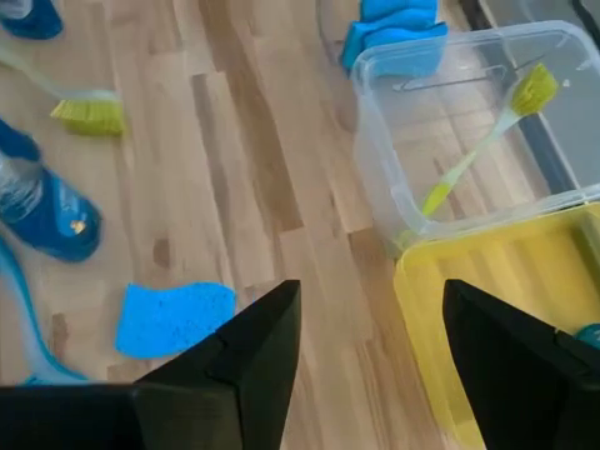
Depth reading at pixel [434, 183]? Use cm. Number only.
48.6
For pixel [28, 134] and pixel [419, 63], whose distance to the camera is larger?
pixel [28, 134]
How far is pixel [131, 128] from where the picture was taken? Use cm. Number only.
49.5
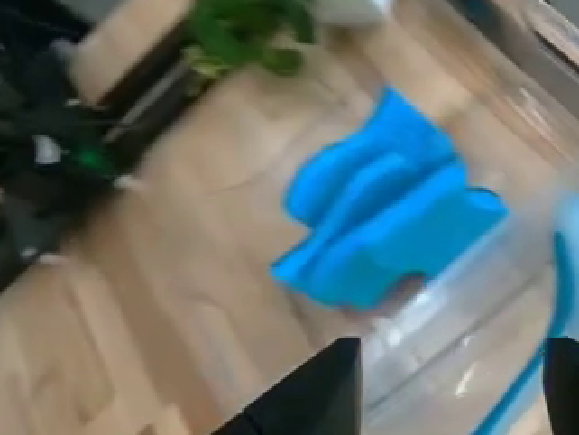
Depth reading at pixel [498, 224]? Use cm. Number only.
34.7
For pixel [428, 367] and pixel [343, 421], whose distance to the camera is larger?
pixel [428, 367]
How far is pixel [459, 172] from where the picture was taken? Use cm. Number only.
30.1
